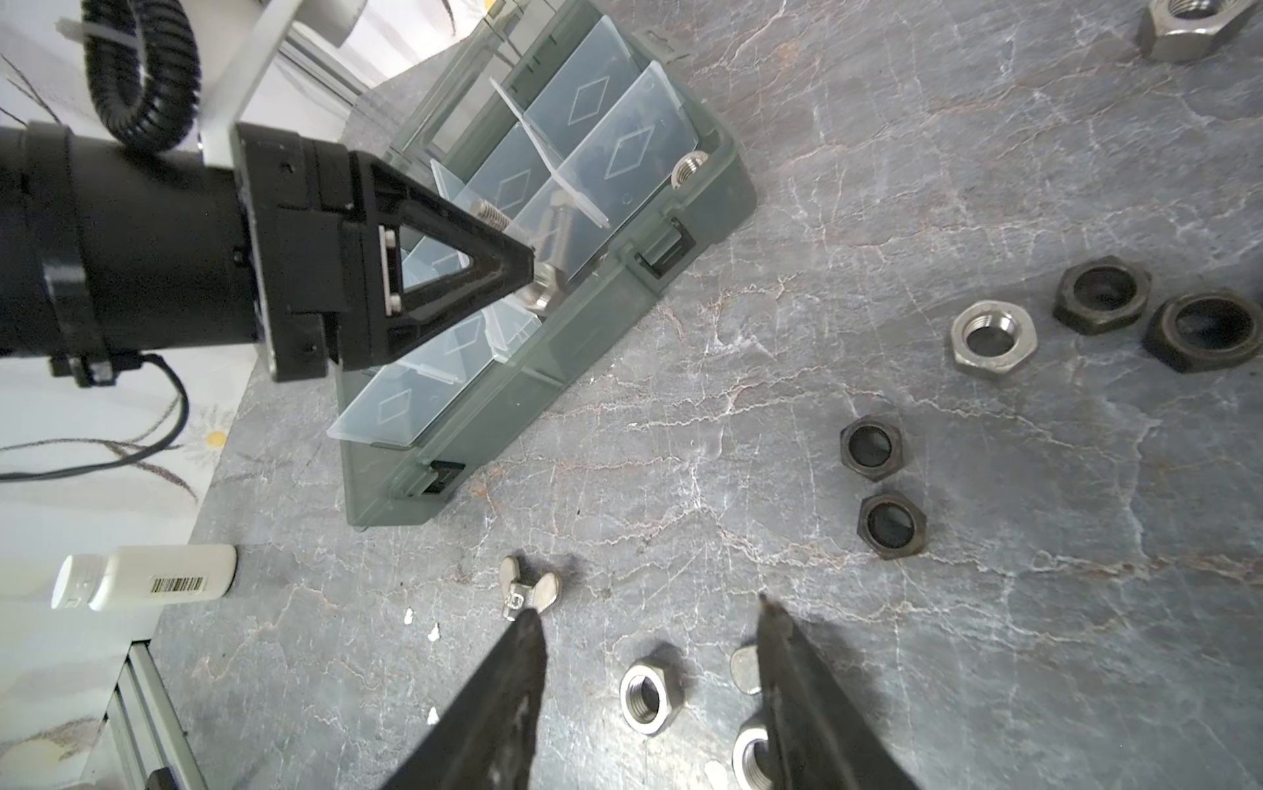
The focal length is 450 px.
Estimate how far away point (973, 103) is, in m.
0.190
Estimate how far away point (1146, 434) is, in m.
0.138
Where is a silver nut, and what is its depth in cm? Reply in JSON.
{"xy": [993, 330], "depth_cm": 16.0}
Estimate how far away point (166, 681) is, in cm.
47.1
